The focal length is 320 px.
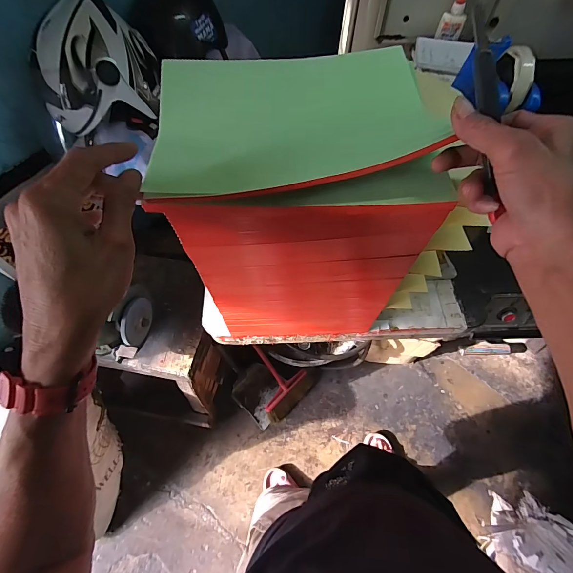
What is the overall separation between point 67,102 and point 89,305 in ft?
2.204

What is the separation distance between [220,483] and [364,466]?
105.2cm

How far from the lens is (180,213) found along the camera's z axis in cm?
30.4

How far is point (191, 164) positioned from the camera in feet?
1.026

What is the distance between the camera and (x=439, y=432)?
1412 mm

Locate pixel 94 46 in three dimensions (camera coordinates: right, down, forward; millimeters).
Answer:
(-367, -461, 618)

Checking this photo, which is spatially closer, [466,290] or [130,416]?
[466,290]

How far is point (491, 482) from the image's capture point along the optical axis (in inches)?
53.05

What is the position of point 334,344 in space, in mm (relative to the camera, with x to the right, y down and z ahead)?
(170, 208, 1150)

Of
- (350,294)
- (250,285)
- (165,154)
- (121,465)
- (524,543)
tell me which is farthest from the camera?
(121,465)

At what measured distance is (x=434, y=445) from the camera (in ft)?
4.537

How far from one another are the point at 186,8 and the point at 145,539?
1742 mm

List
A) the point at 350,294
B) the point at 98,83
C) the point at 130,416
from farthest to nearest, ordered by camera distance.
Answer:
the point at 130,416 > the point at 98,83 > the point at 350,294

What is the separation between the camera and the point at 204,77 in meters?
0.367

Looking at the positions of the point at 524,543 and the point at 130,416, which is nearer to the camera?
the point at 524,543

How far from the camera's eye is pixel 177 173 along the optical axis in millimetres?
298

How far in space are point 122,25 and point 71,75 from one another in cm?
15.4

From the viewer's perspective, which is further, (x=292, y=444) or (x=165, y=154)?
(x=292, y=444)

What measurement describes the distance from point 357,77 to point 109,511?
5.108ft

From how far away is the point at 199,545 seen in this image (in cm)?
123.5

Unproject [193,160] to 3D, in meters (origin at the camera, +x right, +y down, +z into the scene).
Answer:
(-0.092, -0.126, 0.321)

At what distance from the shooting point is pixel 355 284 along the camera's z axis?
0.485 meters

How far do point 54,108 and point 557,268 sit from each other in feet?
2.888
